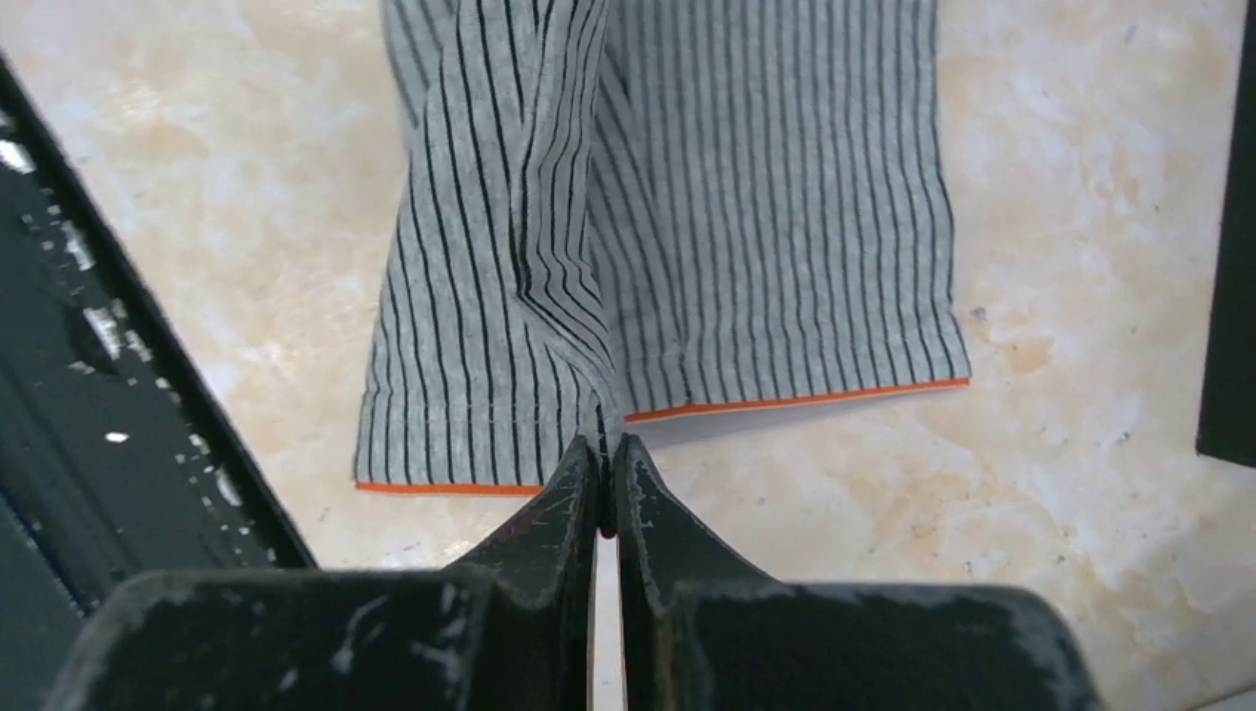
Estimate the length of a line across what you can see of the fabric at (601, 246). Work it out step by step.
Actual size ≈ 20.4 cm
Opposite edges: (393, 246), (951, 246)
Size in pixels = 951 − 393 = 558 px
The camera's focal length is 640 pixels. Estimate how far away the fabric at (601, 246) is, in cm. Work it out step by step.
Depth = focal length × actual size / size in pixels = 640 × 20.4 / 558 = 23.4 cm
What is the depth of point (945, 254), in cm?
24.2
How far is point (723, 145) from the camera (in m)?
0.23
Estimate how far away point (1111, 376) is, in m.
0.26
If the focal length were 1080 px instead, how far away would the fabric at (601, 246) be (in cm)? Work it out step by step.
Depth = focal length × actual size / size in pixels = 1080 × 20.4 / 558 = 39.5 cm
